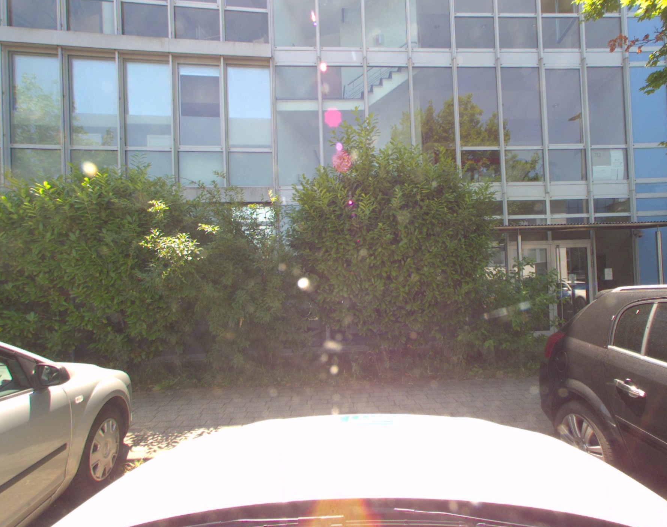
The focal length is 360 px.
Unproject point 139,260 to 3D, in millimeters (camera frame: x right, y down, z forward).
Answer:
(-2659, -32, 5297)

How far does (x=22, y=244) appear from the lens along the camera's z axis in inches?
198

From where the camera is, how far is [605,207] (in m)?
10.3

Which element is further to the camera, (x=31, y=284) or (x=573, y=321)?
(x=31, y=284)

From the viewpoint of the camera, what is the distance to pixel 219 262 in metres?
5.13

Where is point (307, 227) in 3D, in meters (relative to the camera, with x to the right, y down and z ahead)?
(-0.38, -0.55, 5.68)

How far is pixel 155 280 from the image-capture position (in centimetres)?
484

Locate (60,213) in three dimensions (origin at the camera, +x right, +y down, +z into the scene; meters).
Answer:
(-3.58, -0.64, 5.18)

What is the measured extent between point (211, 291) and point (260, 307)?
651 millimetres

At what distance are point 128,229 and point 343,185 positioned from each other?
10.4 feet

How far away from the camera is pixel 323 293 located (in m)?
5.49

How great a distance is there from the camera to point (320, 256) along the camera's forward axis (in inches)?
217

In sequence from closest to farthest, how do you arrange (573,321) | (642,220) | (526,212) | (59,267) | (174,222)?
(573,321), (59,267), (174,222), (642,220), (526,212)

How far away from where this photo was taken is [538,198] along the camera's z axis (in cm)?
942

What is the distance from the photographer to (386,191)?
5.60 metres

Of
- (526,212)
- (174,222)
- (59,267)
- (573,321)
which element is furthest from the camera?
(526,212)

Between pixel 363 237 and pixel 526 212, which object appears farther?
pixel 526 212

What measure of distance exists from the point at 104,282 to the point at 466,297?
16.9ft

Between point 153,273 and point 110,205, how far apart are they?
1.12m

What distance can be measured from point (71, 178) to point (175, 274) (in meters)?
2.18

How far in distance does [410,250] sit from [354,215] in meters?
0.96

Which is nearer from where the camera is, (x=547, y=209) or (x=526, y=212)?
(x=547, y=209)

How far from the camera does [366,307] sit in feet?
17.1
